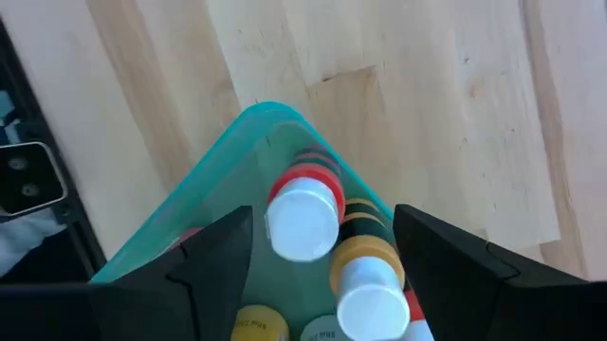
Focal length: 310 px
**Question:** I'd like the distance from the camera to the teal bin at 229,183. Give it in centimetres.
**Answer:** 21.7

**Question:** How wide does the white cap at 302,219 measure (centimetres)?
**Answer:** 2.5

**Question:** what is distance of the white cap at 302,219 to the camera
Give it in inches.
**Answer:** 4.3

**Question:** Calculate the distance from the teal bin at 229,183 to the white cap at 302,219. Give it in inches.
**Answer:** 4.7

